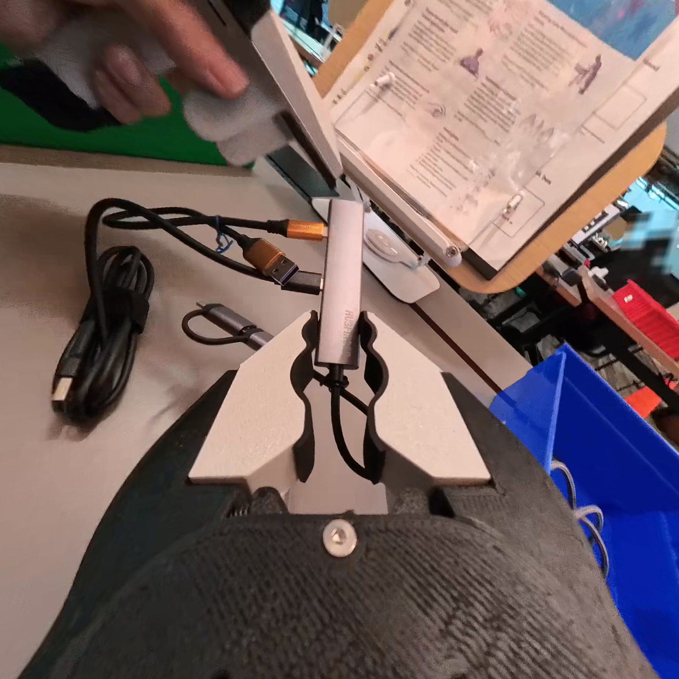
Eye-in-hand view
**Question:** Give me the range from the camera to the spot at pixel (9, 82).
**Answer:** roughly 13 centimeters

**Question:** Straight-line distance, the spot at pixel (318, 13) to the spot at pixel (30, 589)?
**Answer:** roughly 495 centimeters

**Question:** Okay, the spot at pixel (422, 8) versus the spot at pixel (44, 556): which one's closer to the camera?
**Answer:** the spot at pixel (44, 556)

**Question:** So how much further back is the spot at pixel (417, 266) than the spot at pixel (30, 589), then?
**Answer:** roughly 37 centimeters

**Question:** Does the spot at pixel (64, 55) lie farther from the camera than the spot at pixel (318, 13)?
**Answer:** no

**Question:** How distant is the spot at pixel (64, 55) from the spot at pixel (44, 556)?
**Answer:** roughly 22 centimeters

